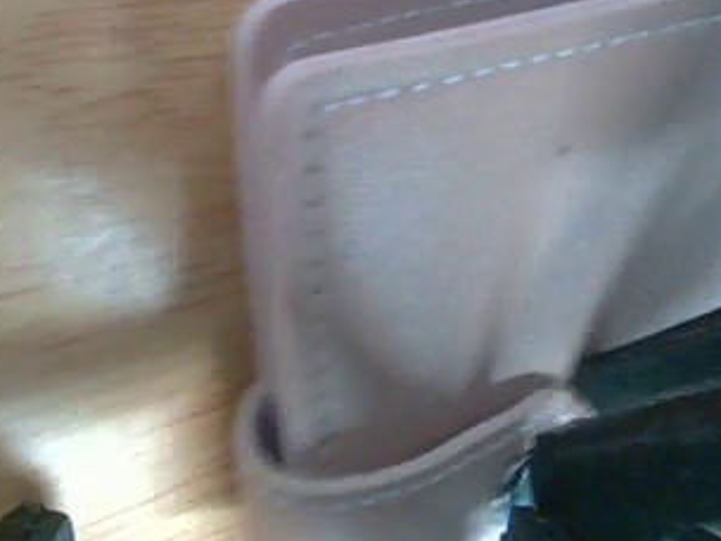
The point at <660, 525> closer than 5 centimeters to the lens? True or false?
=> false
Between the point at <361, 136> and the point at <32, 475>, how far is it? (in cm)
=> 4.8 centimeters
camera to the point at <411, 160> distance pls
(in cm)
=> 8.2 centimeters
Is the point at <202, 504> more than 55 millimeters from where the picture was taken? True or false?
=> true
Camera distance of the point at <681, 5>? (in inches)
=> 3.6 inches
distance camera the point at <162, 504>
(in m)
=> 0.103 meters
